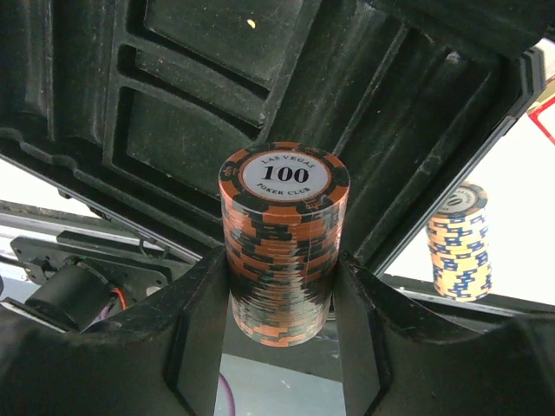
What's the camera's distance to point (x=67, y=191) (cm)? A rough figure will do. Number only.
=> 28
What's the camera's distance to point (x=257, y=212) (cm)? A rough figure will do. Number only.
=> 10
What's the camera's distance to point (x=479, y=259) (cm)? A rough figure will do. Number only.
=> 23
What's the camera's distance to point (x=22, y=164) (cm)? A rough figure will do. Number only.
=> 28
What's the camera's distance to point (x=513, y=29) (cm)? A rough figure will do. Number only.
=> 14
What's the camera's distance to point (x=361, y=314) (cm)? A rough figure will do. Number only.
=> 9
